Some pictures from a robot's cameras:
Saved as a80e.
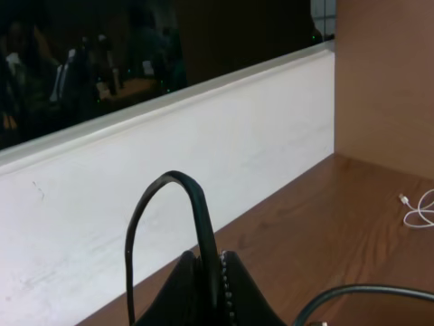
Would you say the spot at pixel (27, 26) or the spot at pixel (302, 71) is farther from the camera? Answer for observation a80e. That's the spot at pixel (302, 71).
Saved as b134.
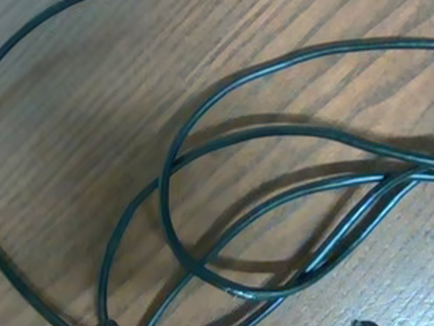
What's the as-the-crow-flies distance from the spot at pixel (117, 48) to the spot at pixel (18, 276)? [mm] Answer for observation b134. Straight line: 119 mm.
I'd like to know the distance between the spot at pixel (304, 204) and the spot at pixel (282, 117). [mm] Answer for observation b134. They're about 41 mm apart.
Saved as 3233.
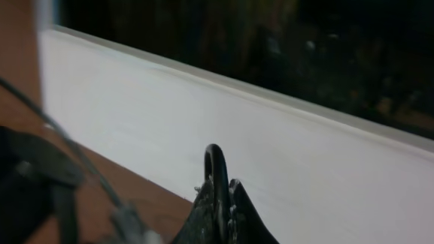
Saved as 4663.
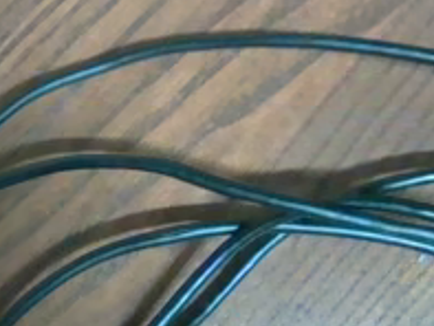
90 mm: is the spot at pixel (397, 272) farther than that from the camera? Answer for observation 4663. yes
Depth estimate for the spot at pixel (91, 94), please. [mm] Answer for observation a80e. Its depth is about 598 mm.
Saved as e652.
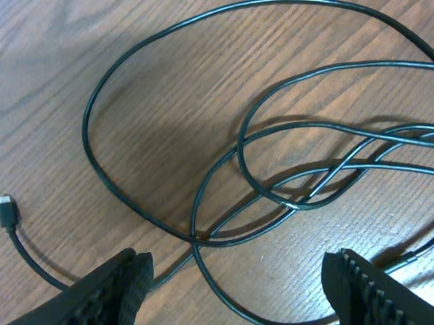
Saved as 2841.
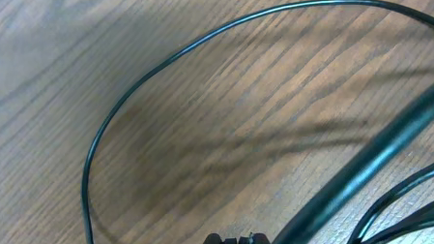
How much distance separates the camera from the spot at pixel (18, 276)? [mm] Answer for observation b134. Roughly 240 mm.
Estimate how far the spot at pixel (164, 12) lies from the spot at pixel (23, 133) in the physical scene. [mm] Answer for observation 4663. Just about 61 mm.
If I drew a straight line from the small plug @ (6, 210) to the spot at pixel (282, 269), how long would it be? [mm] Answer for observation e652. The distance is about 229 mm.
